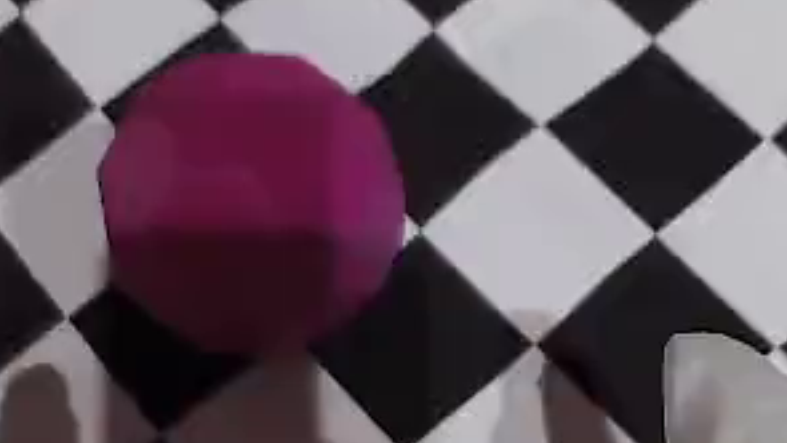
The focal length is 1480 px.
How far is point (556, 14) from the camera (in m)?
0.19
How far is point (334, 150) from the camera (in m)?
0.15
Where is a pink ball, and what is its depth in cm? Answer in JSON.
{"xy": [252, 198], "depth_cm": 14.4}
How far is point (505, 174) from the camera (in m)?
0.18
